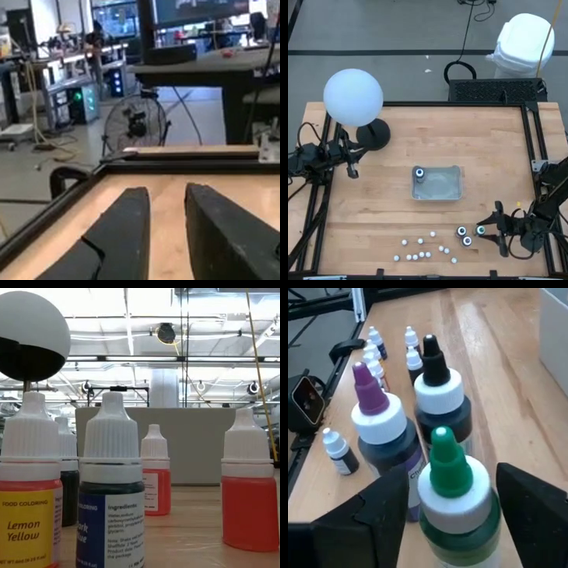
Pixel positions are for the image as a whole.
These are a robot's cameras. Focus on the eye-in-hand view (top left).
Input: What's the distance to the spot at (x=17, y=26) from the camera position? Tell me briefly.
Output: Close to 4.493 metres.
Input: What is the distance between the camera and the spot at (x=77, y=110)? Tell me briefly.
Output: Approximately 4.691 metres.
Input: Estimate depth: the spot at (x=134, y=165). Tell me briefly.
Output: Close to 0.803 metres.
